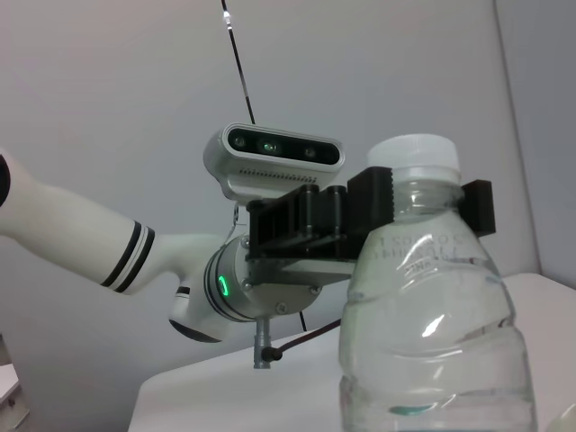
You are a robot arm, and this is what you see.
The spot at pixel column 85, row 148 lies at roughly 73.0 centimetres from the camera.
The range from the camera to the spot at pixel column 98, row 347 is 77.2 centimetres.
The camera's distance to the spot at pixel column 514, row 94 comes out to 77.5 centimetres.
The depth of the spot at pixel column 336, row 133 is 77.9 centimetres.
